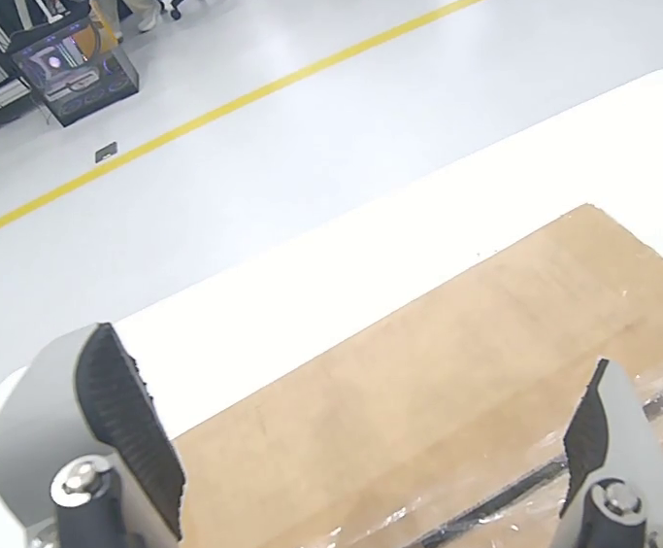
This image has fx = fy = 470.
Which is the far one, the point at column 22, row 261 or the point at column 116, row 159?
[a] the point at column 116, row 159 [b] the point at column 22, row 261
a
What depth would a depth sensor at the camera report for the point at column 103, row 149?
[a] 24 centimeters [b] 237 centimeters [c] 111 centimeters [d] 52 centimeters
b
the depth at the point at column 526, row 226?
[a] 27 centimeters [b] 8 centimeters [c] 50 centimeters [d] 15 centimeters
c
